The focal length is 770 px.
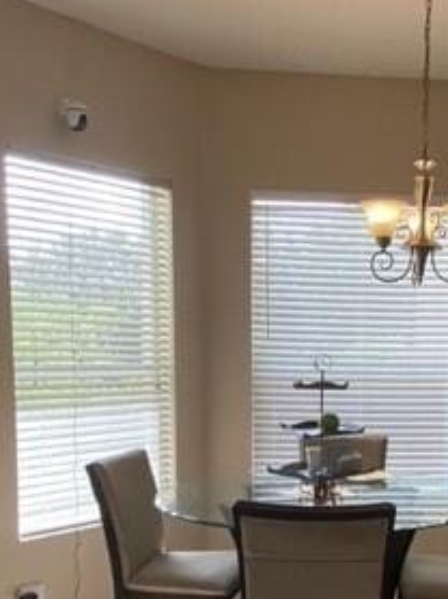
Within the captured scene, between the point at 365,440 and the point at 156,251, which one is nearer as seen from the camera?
the point at 365,440

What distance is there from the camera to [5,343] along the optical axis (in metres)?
3.23

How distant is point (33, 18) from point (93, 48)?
0.93 ft

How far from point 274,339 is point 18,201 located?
1345 mm

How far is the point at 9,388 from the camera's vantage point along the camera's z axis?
3236 millimetres

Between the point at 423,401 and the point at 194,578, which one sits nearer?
the point at 194,578

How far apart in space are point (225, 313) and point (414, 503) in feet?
5.30

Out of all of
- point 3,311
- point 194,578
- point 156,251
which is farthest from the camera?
point 156,251

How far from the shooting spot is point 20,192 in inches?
133

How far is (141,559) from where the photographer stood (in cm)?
285

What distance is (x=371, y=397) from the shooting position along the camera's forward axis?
3.91 m

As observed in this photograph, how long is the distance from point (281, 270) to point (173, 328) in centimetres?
62

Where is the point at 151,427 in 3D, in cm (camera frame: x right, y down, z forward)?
(-34, 63, 377)

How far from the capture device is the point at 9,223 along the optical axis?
3315 millimetres

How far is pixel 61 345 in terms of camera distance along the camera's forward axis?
3450mm

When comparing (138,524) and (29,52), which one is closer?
(138,524)

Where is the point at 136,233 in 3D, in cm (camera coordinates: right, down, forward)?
(-39, -28, 379)

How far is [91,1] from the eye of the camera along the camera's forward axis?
3.36m

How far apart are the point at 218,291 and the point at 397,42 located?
1.41 meters

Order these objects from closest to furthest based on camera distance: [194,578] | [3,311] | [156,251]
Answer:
[194,578] < [3,311] < [156,251]

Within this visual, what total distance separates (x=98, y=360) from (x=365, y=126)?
1.75 m

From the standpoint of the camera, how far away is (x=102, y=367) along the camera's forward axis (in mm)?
3588

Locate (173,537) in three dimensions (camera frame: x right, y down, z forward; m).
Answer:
(-0.26, 1.20, 3.81)
